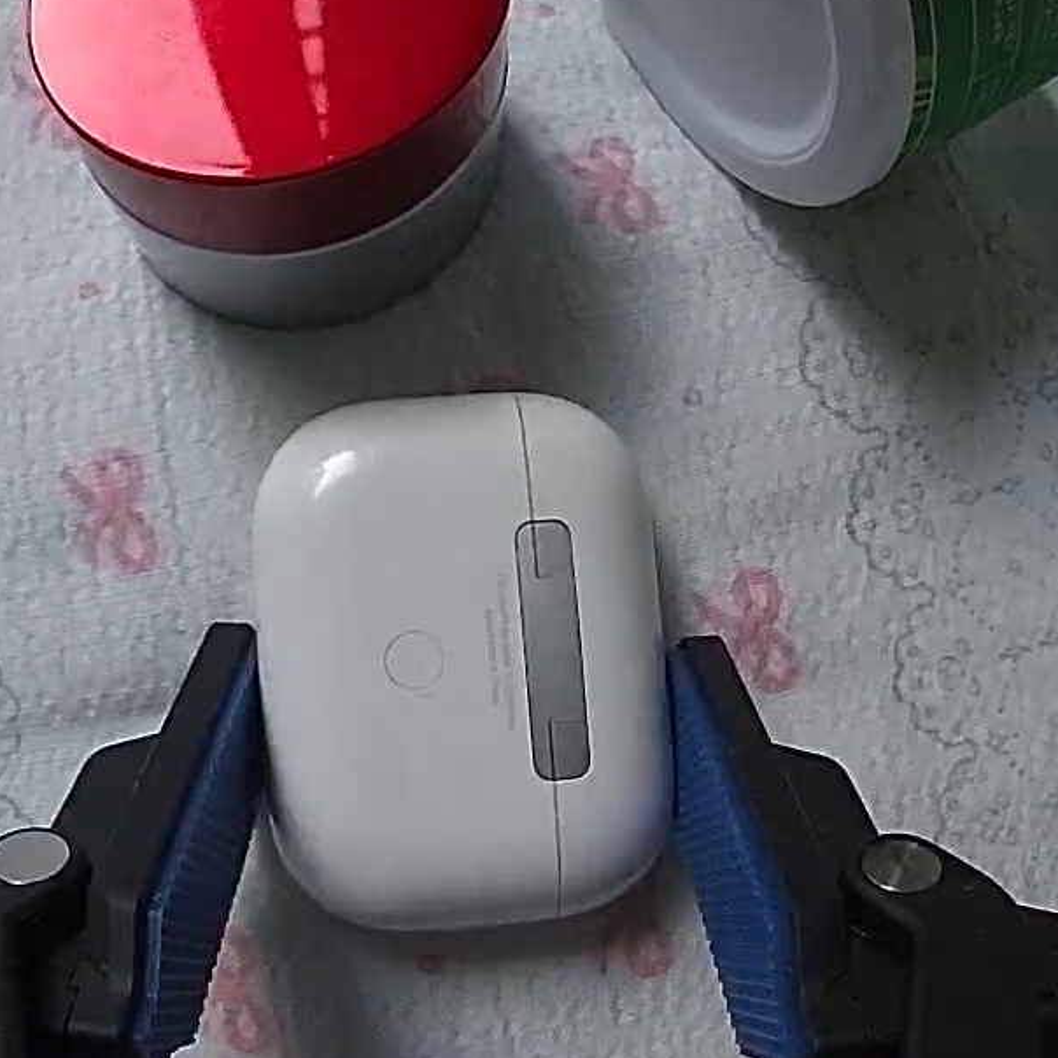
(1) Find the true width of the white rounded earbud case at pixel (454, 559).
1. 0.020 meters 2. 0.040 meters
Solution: 2
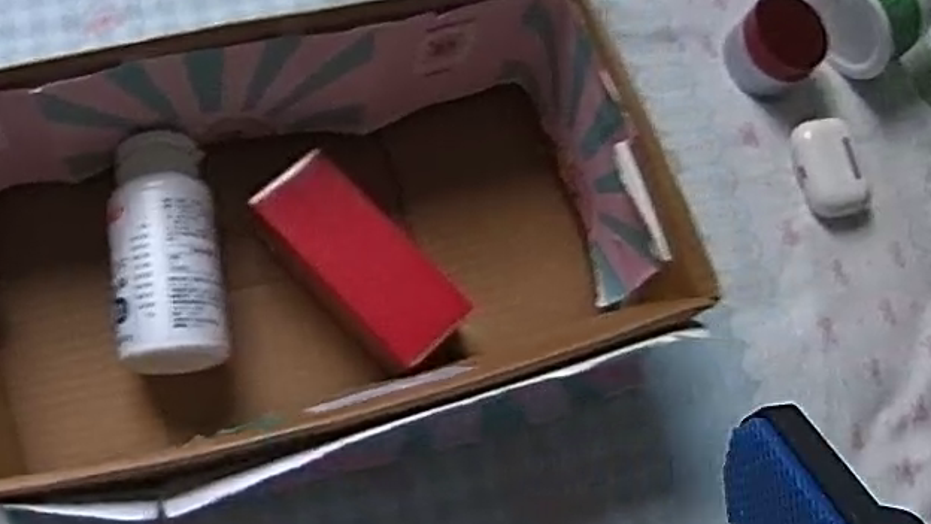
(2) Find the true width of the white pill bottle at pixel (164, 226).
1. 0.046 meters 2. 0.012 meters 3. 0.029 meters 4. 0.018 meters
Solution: 1
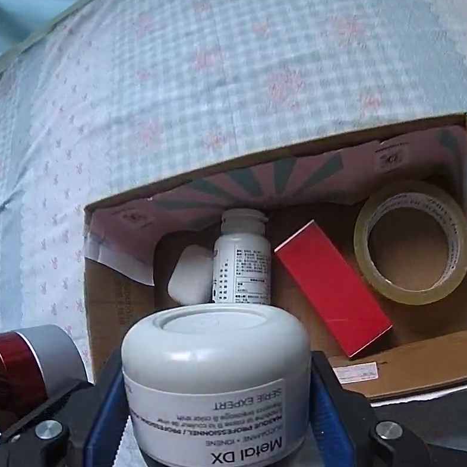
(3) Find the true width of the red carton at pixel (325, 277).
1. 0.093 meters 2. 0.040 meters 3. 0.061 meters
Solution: 2
